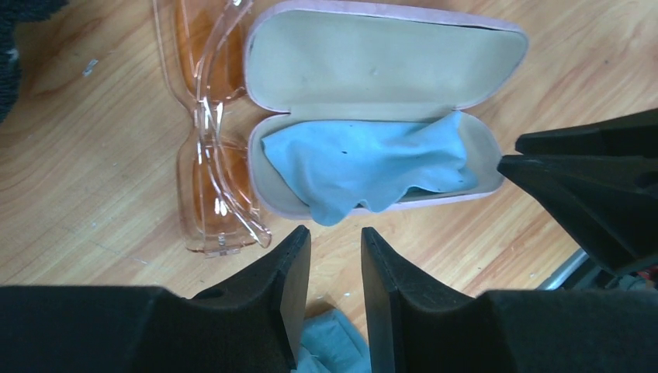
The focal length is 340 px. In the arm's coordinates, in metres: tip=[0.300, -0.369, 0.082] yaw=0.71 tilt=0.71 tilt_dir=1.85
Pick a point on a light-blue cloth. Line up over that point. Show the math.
Light-blue cloth: at (348, 163)
Where the gripper would land: (324, 221)
Offset right in the picture ≈ 0.026 m
Offset up in the picture ≈ 0.023 m
Picture right, in the arm's axes = (cos(yaw), sin(yaw)) = (cos(0.71), sin(0.71)) = (0.758, 0.652)
Picture up, in the arm's axes = (-sin(yaw), cos(yaw)) = (-0.652, 0.758)
Move = offset right * picture right + offset up * picture up = 0.026 * (0.758, 0.652) + 0.023 * (-0.652, 0.758) = (0.005, 0.034) m
Target = tip + move = (0.300, -0.369) + (0.005, 0.034) = (0.305, -0.335) m
Distance to move = sqrt(0.005^2 + 0.034^2) = 0.034 m
Already lined up (within 0.02 m)? 0.034 >= 0.02, so no
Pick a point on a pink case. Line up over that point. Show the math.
Pink case: at (361, 61)
Where the gripper would land: (324, 221)
Offset right in the picture ≈ 0.032 m
Offset up in the picture ≈ 0.079 m
Picture right, in the arm's axes = (cos(yaw), sin(yaw)) = (cos(0.71), sin(0.71)) = (0.758, 0.652)
Picture up, in the arm's axes = (-sin(yaw), cos(yaw)) = (-0.652, 0.758)
Move = offset right * picture right + offset up * picture up = 0.032 * (0.758, 0.652) + 0.079 * (-0.652, 0.758) = (-0.027, 0.081) m
Target = tip + move = (0.300, -0.369) + (-0.027, 0.081) = (0.273, -0.288) m
Distance to move = sqrt((-0.027)^2 + 0.081^2) = 0.085 m
Already lined up (within 0.02 m)? 0.085 >= 0.02, so no
